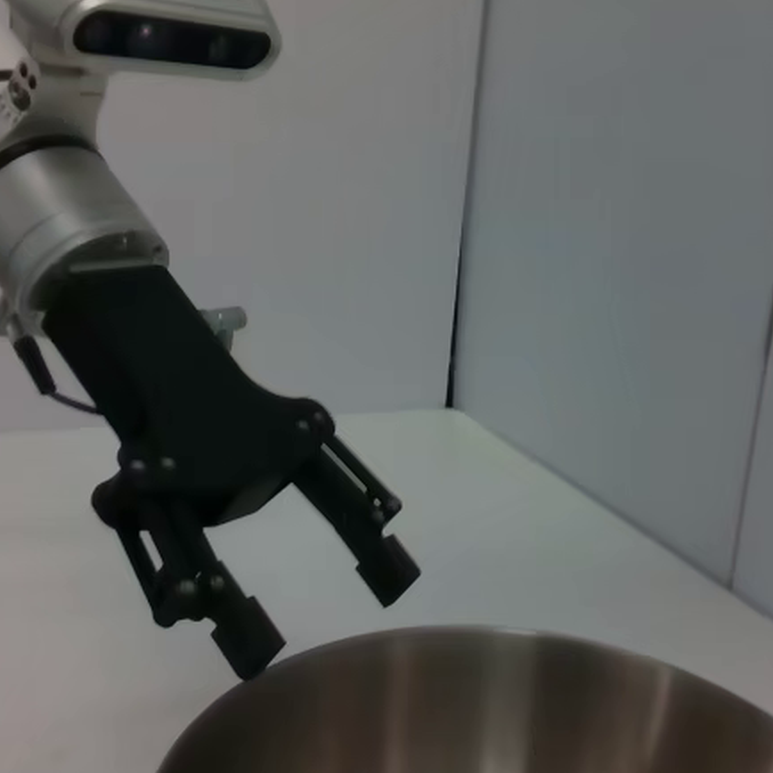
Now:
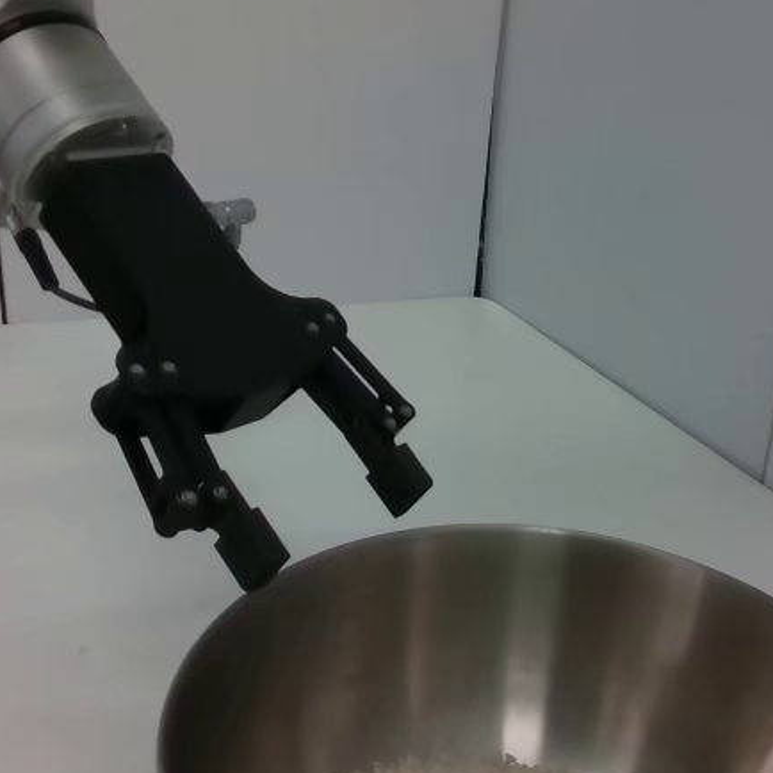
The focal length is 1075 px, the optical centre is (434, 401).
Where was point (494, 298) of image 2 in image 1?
[465, 409]
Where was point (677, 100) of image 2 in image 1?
[638, 226]
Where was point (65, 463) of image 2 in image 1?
[42, 571]
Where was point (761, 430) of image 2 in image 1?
[725, 538]
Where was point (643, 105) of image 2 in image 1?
[606, 230]
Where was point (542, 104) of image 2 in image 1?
[511, 227]
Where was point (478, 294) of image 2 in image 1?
[449, 405]
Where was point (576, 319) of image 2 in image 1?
[545, 431]
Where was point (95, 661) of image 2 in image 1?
[71, 767]
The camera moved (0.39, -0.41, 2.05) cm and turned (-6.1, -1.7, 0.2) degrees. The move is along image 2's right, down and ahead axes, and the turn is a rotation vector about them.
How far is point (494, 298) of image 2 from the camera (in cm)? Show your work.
In image 1: (465, 409)
Lens distortion: small
Without the rotation = (465, 409) rotated by (6.1, 1.7, -0.2) degrees = (497, 294)
Parallax in y = 294 − 298 = -4 px, too small to triangulate
Depth ≈ 97.2 cm
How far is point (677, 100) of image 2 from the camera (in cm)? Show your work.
In image 1: (638, 226)
Lens distortion: small
Without the rotation = (638, 226) rotated by (6.1, 1.7, -0.2) degrees = (676, 104)
Parallax in y = 104 − 100 = 4 px, too small to triangulate
Depth ≈ 70.0 cm
